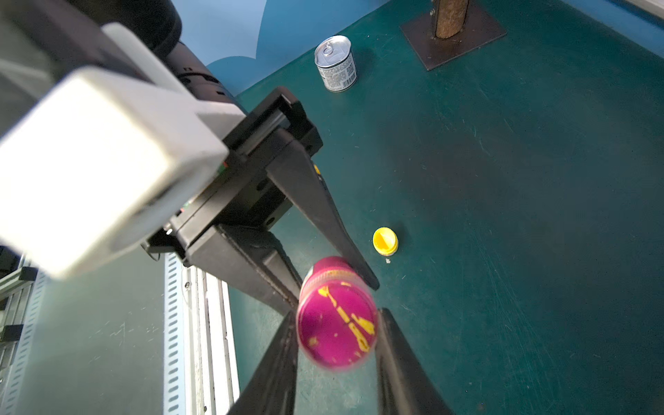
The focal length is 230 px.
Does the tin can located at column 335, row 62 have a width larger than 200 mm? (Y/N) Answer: N
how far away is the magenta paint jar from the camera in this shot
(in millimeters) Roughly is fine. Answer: 88 mm
